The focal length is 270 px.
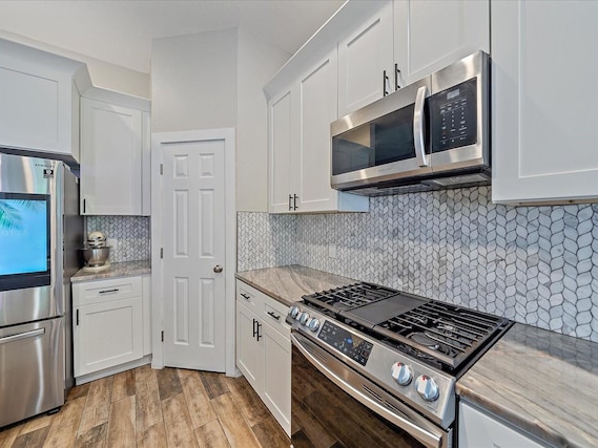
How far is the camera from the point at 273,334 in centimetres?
168

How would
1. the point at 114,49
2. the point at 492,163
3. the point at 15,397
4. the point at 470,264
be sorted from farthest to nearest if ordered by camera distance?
the point at 114,49 > the point at 15,397 > the point at 470,264 > the point at 492,163

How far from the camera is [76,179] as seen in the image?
2.43 meters

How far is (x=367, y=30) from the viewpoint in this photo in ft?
4.70

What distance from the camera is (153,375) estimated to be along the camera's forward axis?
2395mm

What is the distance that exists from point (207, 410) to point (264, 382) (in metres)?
0.49

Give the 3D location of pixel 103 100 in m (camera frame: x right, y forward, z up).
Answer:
(-1.82, 2.54, 1.16)

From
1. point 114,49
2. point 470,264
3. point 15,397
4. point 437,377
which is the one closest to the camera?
point 437,377

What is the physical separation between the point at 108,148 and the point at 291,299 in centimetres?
234

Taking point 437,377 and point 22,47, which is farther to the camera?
point 22,47

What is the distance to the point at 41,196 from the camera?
1877 millimetres

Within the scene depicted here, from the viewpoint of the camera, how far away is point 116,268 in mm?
2598

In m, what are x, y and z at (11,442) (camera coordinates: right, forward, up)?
(-1.76, 1.68, -1.34)

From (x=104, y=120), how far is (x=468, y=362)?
10.7 ft

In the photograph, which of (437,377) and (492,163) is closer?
(437,377)

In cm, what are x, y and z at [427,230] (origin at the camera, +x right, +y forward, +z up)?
(72, 145, -4)

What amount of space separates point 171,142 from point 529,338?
2750 millimetres

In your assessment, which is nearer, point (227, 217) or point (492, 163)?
point (492, 163)

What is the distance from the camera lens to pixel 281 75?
219cm

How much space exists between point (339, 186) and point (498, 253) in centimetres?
83

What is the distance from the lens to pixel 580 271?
0.94 metres

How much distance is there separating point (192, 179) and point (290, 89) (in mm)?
1159

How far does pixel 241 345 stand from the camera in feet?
7.35
